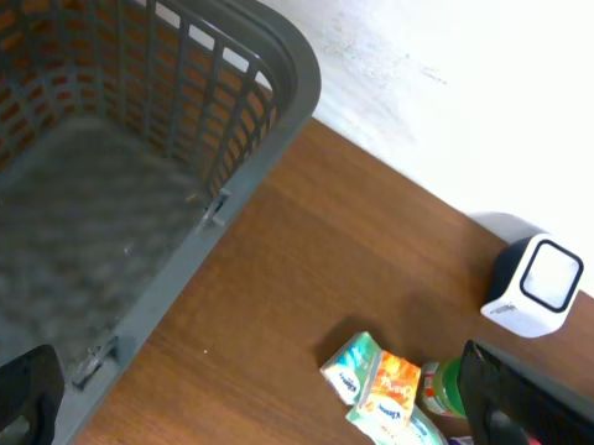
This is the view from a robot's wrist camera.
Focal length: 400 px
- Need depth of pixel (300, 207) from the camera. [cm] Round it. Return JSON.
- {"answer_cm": 58}
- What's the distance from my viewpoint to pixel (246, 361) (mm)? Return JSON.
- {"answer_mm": 475}
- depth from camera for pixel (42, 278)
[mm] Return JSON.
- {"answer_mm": 410}
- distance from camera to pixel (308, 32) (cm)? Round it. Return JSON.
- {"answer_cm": 54}
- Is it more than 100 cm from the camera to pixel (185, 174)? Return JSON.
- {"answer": false}
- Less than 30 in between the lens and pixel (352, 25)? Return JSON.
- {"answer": true}
